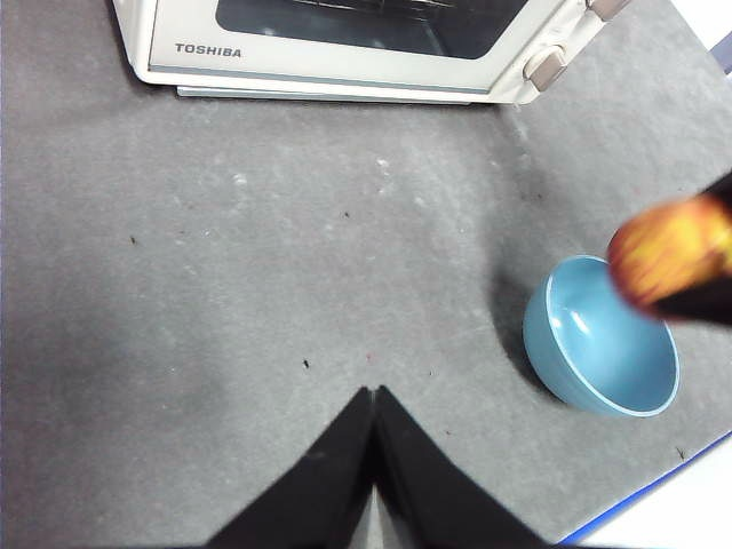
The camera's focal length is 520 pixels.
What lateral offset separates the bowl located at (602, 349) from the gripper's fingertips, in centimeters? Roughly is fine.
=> right 18 centimetres
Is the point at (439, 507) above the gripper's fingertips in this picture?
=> no
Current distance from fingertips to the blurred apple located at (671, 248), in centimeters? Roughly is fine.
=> about 22 centimetres
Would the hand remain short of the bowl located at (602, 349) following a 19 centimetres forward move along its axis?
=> yes
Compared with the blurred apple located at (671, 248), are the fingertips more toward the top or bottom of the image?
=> bottom
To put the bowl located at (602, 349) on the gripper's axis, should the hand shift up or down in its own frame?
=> down
